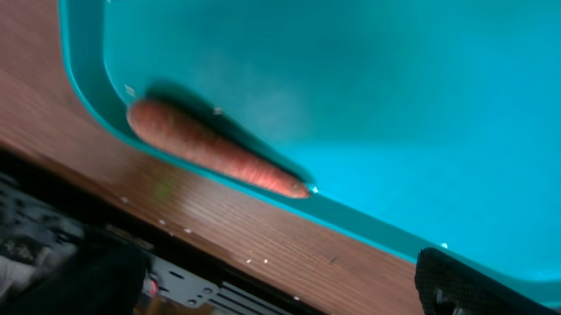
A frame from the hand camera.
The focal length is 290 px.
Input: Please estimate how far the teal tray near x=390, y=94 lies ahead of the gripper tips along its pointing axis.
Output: 8.7 centimeters
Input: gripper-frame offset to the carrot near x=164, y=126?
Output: left: 6.8 centimeters; up: 1.6 centimeters; forward: 8.7 centimeters
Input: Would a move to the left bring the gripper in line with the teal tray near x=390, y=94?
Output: no
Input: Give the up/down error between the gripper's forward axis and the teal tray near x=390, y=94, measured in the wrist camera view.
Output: up: 3.4 centimeters
